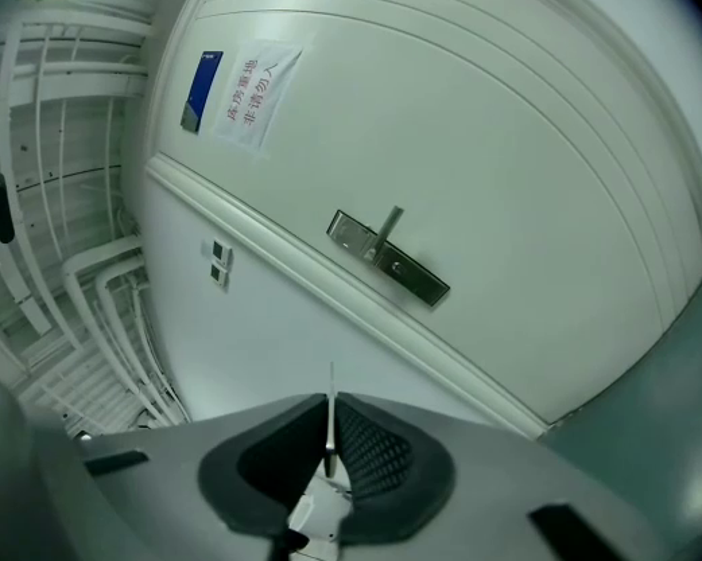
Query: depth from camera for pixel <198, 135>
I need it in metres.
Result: Approx. 0.494 metres.
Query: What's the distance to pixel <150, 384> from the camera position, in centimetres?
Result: Approx. 152.1 centimetres.
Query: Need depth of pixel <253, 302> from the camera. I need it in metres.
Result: Approx. 0.718 metres.
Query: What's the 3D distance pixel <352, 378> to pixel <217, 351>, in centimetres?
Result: Approx. 86.0 centimetres.
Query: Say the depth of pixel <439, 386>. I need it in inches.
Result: Approx. 23.5 inches.
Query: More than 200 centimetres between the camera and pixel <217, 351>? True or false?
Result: False.
